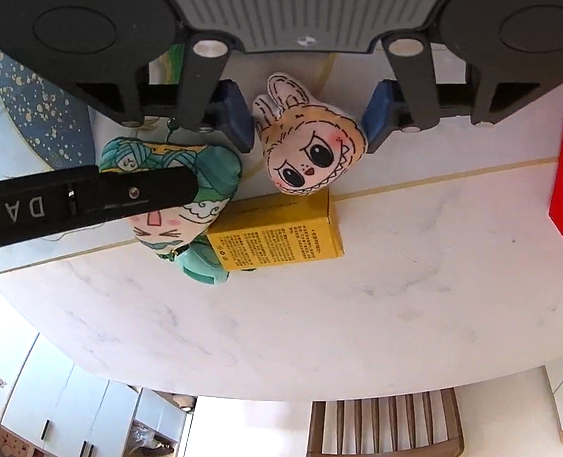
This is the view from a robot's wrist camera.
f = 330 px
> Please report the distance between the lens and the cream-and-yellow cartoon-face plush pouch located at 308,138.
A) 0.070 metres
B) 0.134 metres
B) 0.134 metres
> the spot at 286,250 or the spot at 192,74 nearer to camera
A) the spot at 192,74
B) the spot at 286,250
A) the spot at 192,74
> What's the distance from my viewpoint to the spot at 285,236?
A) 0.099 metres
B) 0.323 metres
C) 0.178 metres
C) 0.178 metres
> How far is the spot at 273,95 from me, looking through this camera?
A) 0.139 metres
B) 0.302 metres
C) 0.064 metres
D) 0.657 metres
A) 0.139 metres
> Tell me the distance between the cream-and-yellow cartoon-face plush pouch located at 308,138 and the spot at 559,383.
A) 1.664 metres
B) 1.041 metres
B) 1.041 metres
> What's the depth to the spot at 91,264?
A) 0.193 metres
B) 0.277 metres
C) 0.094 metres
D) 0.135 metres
B) 0.277 metres
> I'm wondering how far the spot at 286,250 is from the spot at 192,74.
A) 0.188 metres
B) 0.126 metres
B) 0.126 metres
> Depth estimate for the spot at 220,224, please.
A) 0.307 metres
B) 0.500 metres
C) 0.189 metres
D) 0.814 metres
C) 0.189 metres
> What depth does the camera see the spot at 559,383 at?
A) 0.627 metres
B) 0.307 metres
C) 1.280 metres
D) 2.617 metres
A) 0.627 metres
